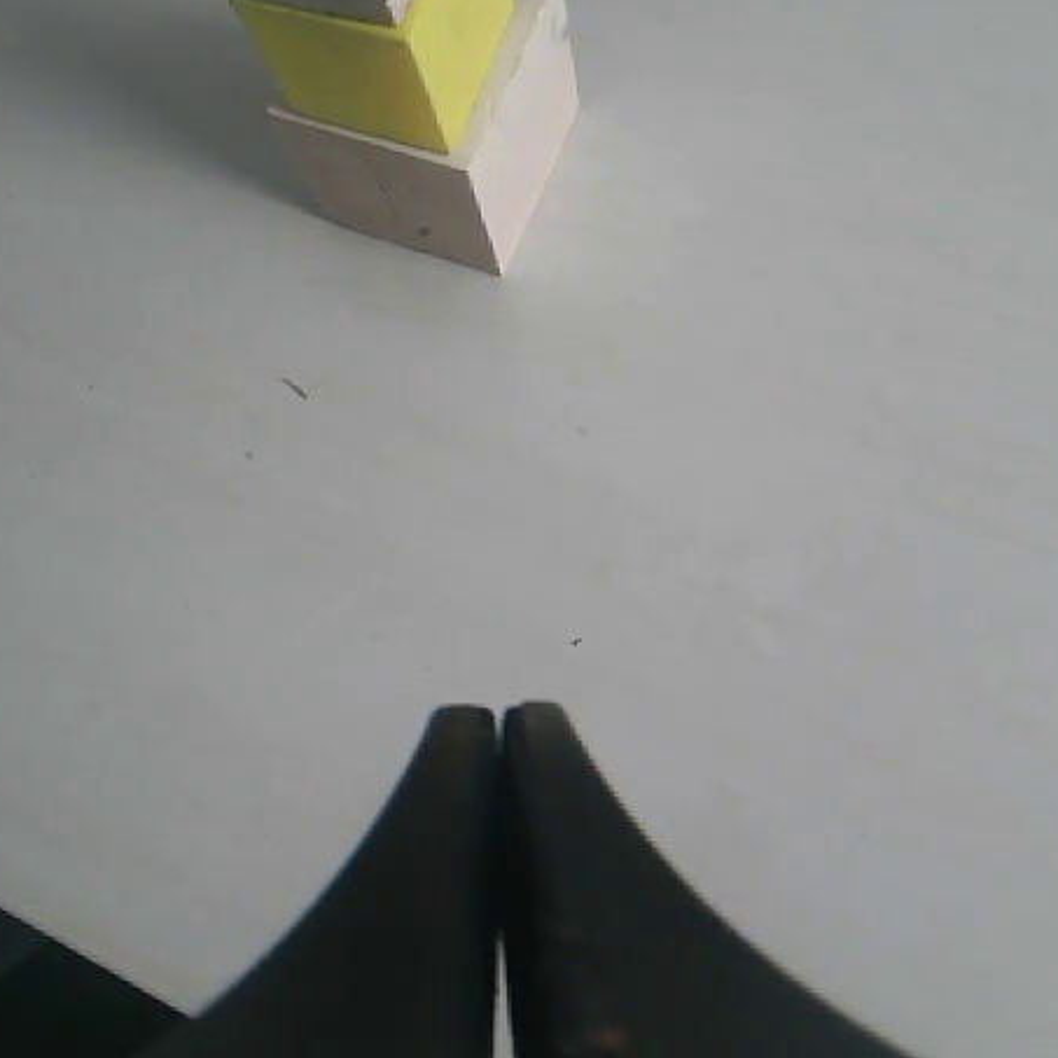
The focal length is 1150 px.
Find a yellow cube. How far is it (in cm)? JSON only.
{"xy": [402, 82], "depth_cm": 35.0}
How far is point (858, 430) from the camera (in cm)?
40.9
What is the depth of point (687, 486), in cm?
41.4
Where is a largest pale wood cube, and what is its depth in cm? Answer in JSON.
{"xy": [458, 206], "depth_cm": 40.7}
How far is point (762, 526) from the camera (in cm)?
40.5
